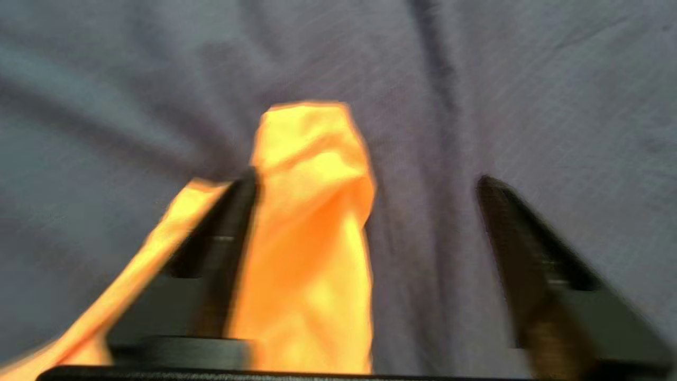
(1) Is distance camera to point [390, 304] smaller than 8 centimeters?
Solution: no
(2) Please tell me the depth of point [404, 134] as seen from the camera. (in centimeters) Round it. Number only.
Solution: 20
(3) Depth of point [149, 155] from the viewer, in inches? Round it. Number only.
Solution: 7
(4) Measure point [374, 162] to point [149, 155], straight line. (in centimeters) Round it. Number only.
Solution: 12
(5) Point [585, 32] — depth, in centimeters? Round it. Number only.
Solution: 22
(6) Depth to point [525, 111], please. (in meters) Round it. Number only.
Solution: 0.21
